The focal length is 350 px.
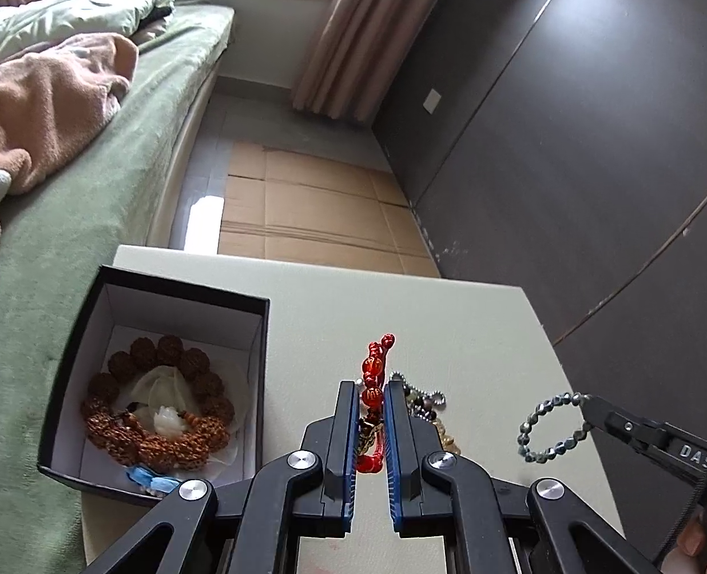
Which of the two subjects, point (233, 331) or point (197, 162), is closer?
point (233, 331)

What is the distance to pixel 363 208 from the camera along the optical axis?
3.948 feet

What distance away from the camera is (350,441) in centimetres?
8.6

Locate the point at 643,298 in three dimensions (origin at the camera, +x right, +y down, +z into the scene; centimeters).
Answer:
(56.0, 1.5, 51.3)

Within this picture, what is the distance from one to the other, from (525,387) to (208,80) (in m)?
1.148

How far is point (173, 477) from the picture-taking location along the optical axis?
0.440 feet

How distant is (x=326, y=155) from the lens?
1.359m

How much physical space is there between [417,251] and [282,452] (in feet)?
3.348

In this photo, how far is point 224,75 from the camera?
1358mm

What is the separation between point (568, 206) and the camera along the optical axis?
0.695 meters

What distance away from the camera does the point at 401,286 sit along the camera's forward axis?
0.333m

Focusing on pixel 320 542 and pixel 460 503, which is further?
pixel 320 542

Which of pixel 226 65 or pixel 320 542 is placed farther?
pixel 226 65

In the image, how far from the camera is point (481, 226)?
96.8 centimetres

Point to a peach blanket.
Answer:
(10, 120)

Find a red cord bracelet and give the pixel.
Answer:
[374, 361]

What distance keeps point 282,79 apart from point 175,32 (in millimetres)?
919

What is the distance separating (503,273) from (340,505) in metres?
0.912

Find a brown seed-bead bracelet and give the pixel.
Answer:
(153, 418)

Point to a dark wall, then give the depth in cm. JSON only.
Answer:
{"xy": [623, 132], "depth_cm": 54.6}

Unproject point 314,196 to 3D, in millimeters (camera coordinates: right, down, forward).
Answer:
(-131, -300, 1144)

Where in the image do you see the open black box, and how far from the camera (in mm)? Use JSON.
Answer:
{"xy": [96, 303], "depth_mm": 158}
